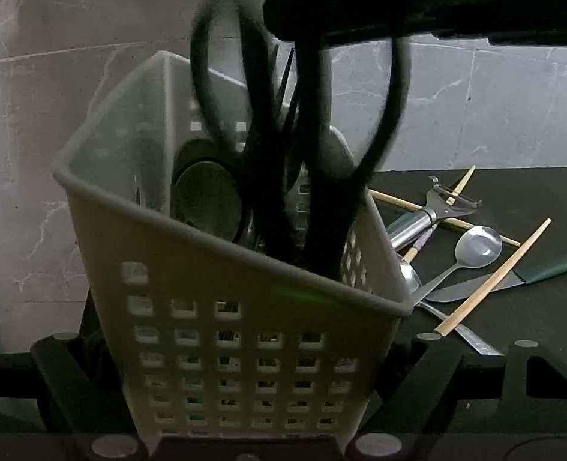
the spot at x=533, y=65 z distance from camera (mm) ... 446
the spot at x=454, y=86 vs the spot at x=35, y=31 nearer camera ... spot at x=35, y=31
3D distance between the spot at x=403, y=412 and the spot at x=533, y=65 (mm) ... 514
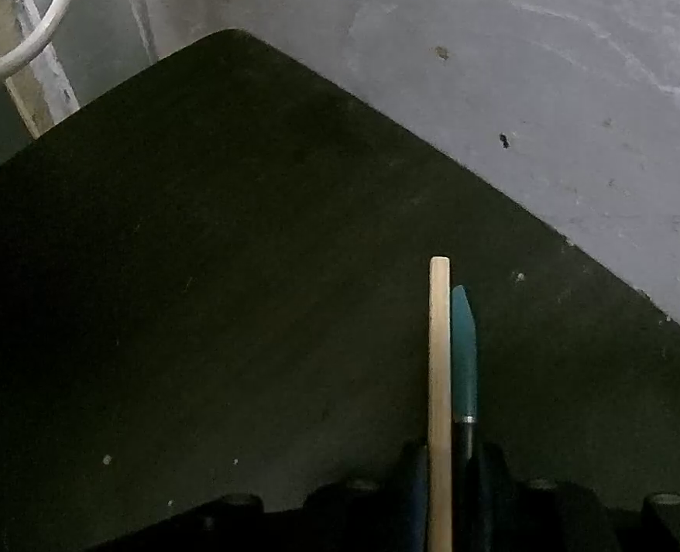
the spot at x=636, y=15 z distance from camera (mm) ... 133
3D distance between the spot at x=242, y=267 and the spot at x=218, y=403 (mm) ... 56
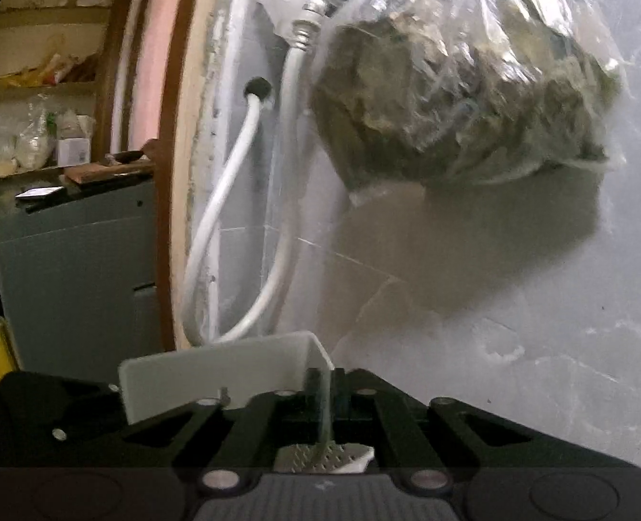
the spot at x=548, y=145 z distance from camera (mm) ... 206
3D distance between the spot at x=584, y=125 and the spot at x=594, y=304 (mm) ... 175
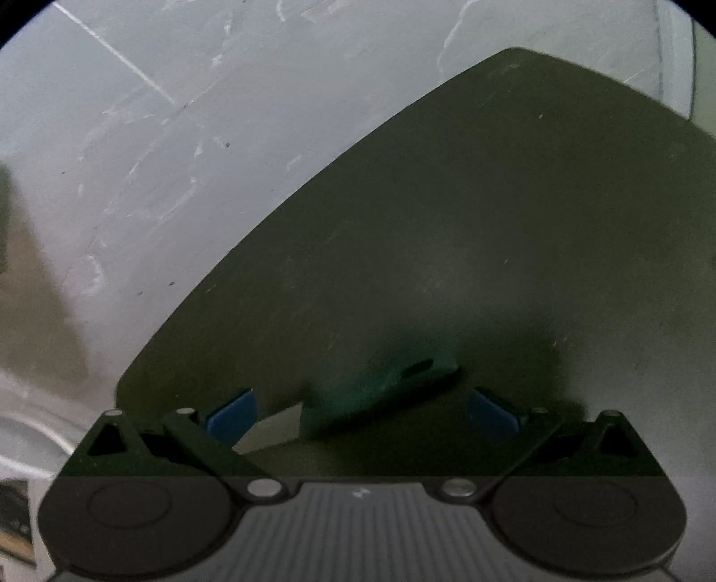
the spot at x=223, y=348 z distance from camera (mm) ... 271
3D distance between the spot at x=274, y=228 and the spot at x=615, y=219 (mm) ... 282
